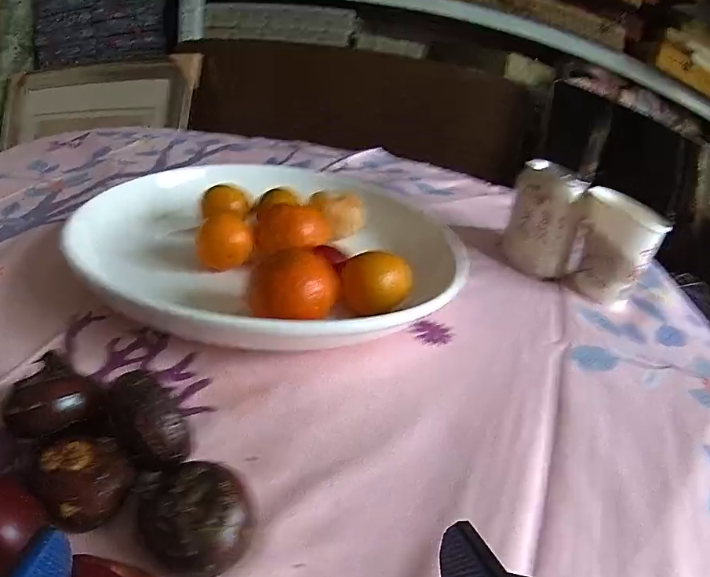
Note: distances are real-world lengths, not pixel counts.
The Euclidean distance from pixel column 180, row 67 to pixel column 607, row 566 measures 130.2 centimetres.
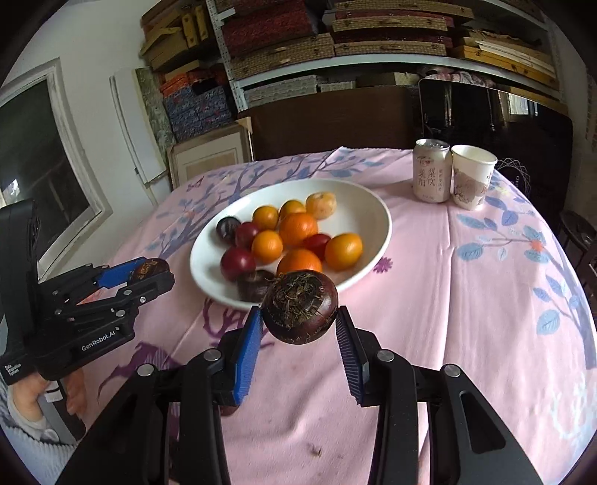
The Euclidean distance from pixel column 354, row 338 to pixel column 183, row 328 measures 22.1 centimetres.
